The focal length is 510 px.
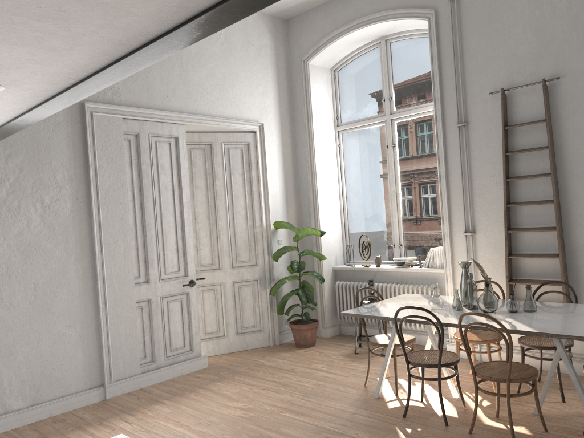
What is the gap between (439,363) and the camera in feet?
12.7

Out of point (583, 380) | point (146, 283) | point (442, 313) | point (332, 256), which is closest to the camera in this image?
point (442, 313)

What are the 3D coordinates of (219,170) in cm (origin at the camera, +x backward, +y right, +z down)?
(-641, -92, -67)

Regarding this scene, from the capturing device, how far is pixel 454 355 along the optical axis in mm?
4106

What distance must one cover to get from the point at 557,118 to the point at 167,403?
453cm

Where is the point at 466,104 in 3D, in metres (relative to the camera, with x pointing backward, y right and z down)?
(-5.35, 1.84, -1.26)

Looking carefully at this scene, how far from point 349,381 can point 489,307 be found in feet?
5.45

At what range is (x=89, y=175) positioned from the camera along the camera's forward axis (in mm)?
4949

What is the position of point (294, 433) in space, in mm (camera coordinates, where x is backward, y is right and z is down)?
(-3877, 20, 1613)

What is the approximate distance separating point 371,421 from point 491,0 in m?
4.21

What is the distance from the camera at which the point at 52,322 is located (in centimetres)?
467

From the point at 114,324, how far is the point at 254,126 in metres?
3.00

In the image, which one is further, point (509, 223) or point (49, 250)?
point (509, 223)

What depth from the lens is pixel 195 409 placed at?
4.52 metres

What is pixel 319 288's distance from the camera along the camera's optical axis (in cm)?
692

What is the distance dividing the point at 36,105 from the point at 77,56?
101 cm

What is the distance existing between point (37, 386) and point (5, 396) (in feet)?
0.85

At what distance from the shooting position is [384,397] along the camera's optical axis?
450cm

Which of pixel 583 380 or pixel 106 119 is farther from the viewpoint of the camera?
pixel 106 119

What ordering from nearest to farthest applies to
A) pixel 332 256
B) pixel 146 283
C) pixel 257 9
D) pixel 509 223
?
pixel 257 9 → pixel 509 223 → pixel 146 283 → pixel 332 256

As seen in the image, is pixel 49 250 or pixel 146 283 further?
pixel 146 283

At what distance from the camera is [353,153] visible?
704 cm

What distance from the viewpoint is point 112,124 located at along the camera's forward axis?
518 centimetres
